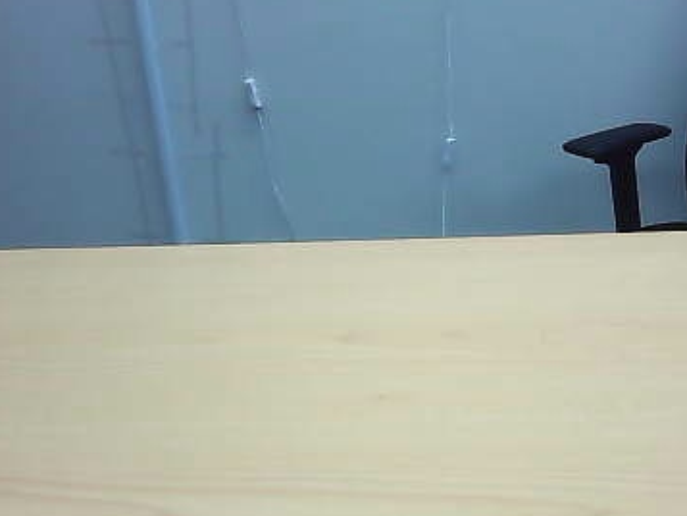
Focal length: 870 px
> Could you work out the distance between the spot at pixel column 320, row 224 and the spot at pixel column 253, row 414? Report lengths in millimetres. No need to be exact.
1533
> The spot at pixel column 320, row 224 — depth? Report lengths in millimetres. No need to be exact.
2020
> please estimate depth for the spot at pixel column 291, row 441
Report lengths in millimetres. No need to be exact.
465
> Camera-to-spot at pixel column 303, row 29 range? Report lengths in millimetres. No need to be exact.
1862
